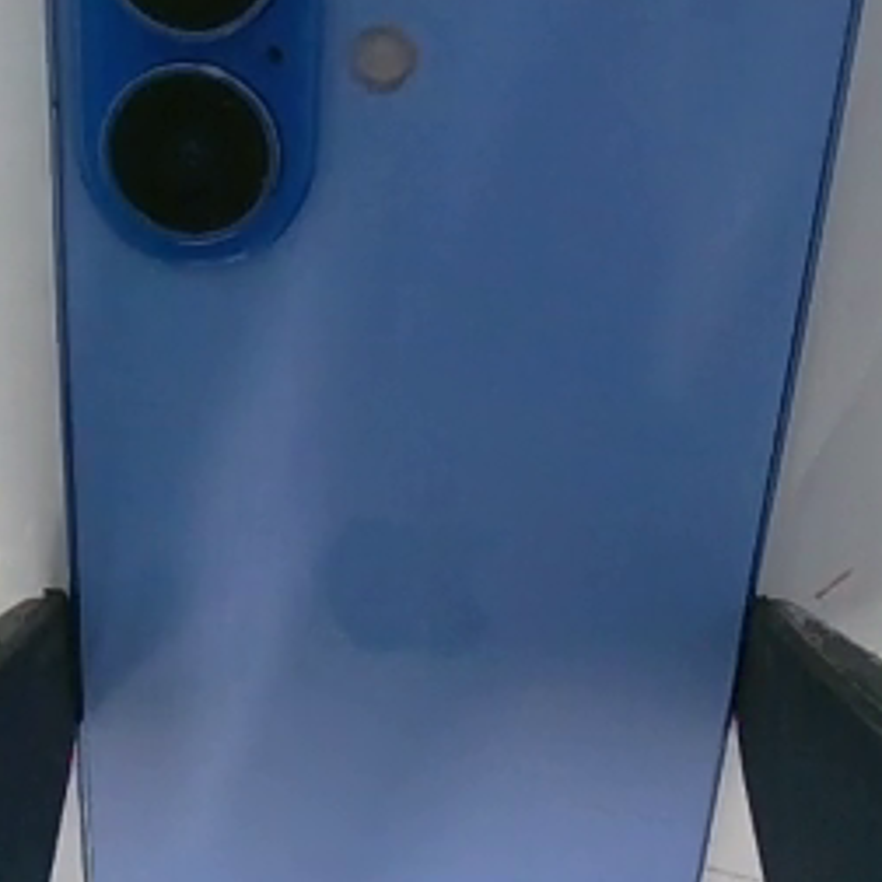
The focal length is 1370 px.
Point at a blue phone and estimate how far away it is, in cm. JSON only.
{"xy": [453, 85], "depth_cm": 11.9}
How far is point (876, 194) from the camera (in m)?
0.127
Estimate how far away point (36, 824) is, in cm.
12.9
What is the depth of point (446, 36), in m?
0.118
